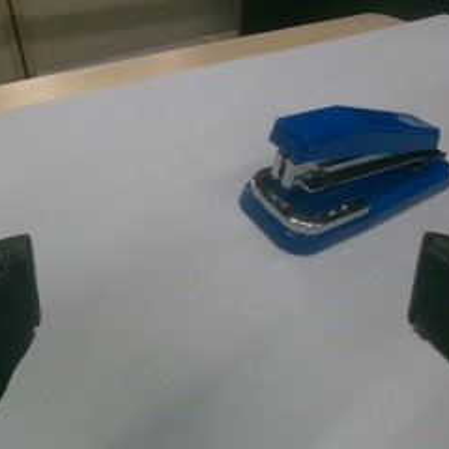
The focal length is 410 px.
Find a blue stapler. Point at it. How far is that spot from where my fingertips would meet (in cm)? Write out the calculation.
Where the fingertips would meet: pixel (218, 247), depth: about 11.2 cm
Blue stapler: pixel (362, 163), depth: about 21.8 cm
Forward = object depth - fingertip depth = 21.8 - 11.2 = 10.6 cm
Right of the fingertips: about 8.8 cm
Down from the fingertips: about -3.9 cm
Distance = sqrt(forward^2 + right^2 + down^2) = sqrt(10.6^2 + 8.8^2 + (-3.9)^2) = 14.3 cm
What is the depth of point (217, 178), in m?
0.251
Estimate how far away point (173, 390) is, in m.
0.153
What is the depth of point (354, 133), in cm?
19.0
